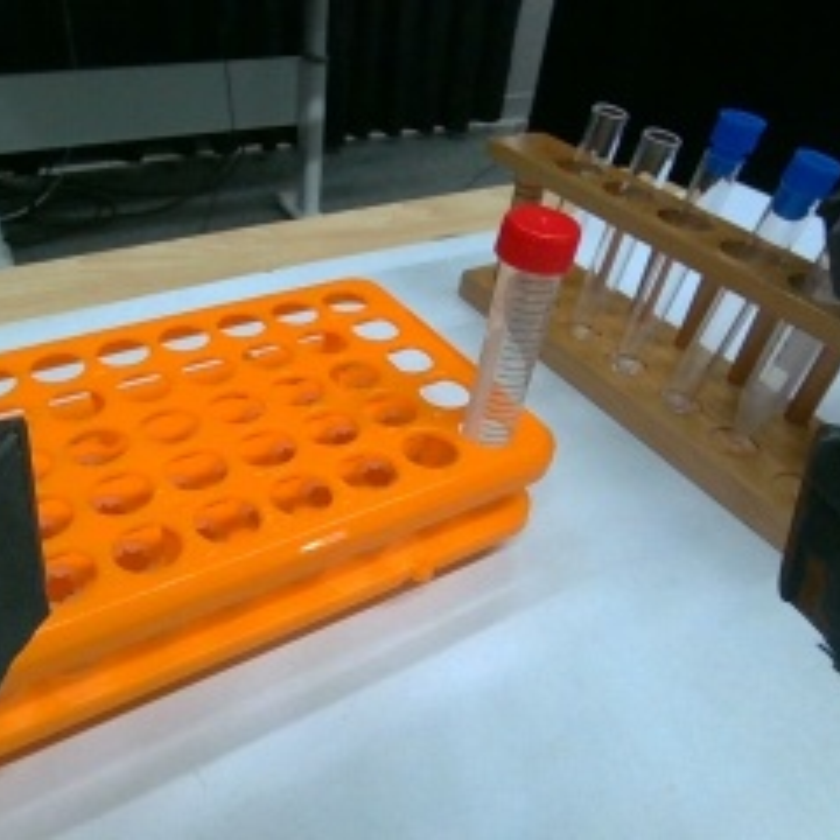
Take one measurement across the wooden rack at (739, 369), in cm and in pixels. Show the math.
True span ≈ 8.9 cm
Endpoints: (689, 473), (794, 255)
Span in pixels = √((794 - 689)² + (473 - 255)²) = 242 px
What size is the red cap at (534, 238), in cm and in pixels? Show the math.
True span ≈ 1.9 cm
Endpoints: (501, 228), (571, 251)
Span in pixels = √((571 - 501)² + (251 - 228)²) = 74 px
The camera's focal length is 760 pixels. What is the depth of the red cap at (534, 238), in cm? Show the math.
Distance = focal length · true span / span in pixels = 760 · 1.9 / 74 = 19.5 cm
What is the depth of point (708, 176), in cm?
28.7
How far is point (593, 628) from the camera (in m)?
0.25
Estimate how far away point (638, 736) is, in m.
0.22
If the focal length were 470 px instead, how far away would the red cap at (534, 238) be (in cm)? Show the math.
Distance = focal length · true span / span in pixels = 470 · 1.9 / 74 = 12.1 cm
